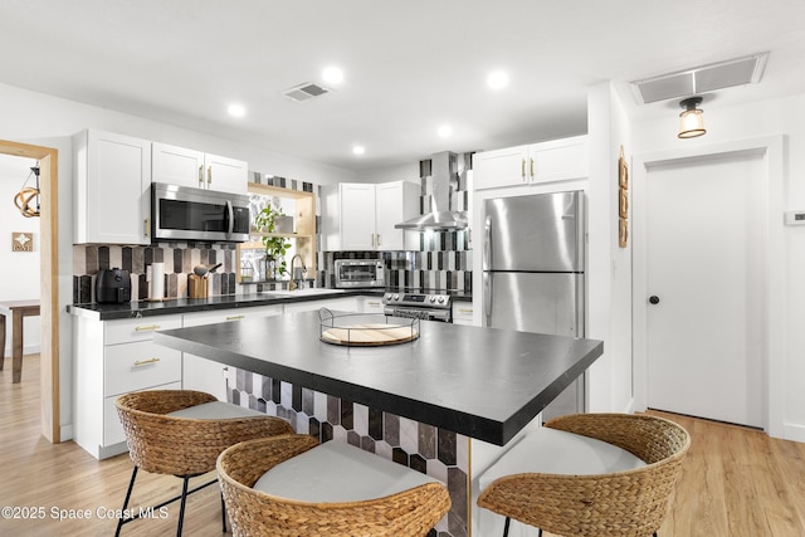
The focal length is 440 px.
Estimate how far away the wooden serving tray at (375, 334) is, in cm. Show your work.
Endpoints: (320, 335), (418, 335)
Actual size ≈ 37.0 cm
Apparent size = 418 − 320 = 98 px
Distance = focal length × actual size ÷ apparent size = 440 × 37.0 ÷ 98 = 166.1 cm
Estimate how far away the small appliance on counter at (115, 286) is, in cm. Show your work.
Endpoints: (113, 267), (113, 304)
Actual size ≈ 26.9 cm
Apparent size = 304 − 267 = 37 px
Distance = focal length × actual size ÷ apparent size = 440 × 26.9 ÷ 37 = 319.9 cm
